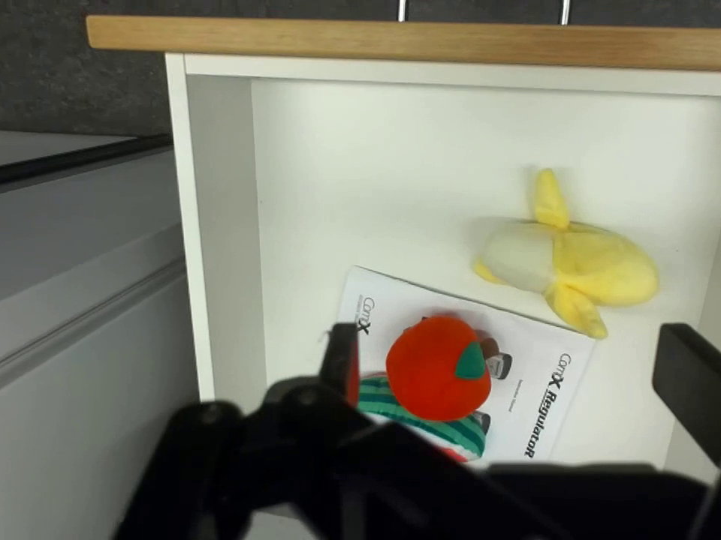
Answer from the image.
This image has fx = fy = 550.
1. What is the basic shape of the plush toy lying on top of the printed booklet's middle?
It is round, like a ball.
2. Distance of the big orange plush at x=433, y=367 relative to the point at x=381, y=172? Report lengths in inches. Digits only.
6.4
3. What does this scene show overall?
An open white drawer with a wooden front edge holds a few soft toys and a printed booklet. The toys look like fruit, and some of them rest on the booklet. Dark gripper parts reach in from the bottom and right of the view.
4. For my depth test, please say which of the banana at x=606, y=265 and the booklet at x=531, y=360 is the farther object.
booklet
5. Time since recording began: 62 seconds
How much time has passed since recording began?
62 seconds have passed since recording began.
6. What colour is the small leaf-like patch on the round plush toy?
The patch is green.
